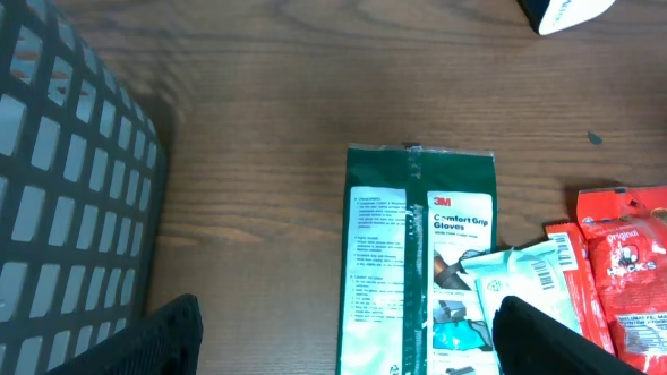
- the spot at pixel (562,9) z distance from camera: 0.35 meters
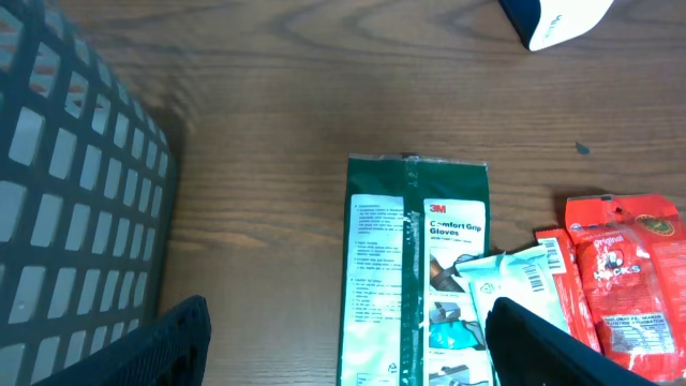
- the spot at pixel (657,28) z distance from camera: 0.39 meters
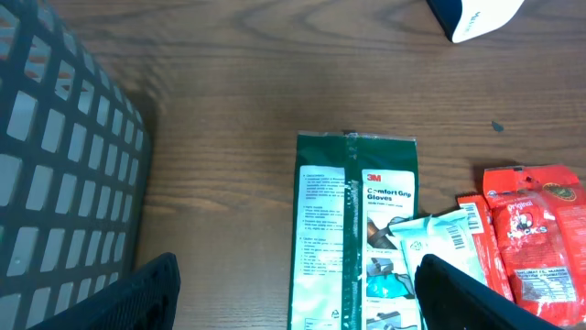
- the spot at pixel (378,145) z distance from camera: 0.35 meters
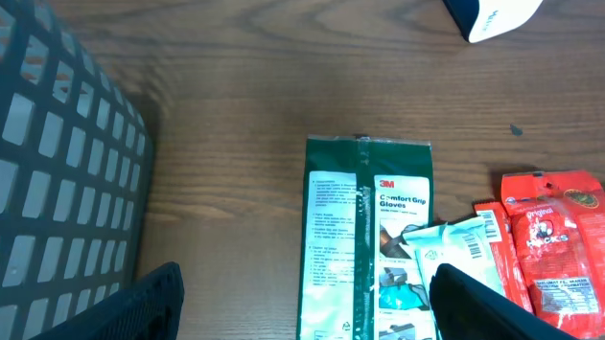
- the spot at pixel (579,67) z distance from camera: 0.38 meters
